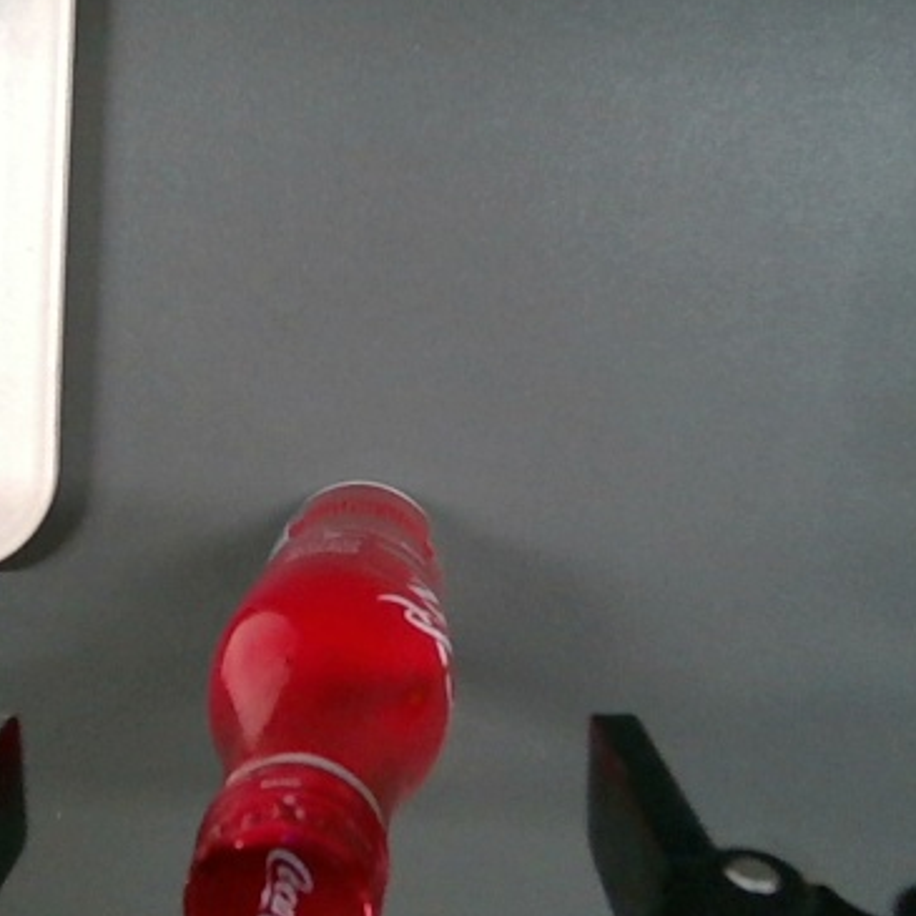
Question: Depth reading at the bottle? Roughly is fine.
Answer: Roughly 18 cm

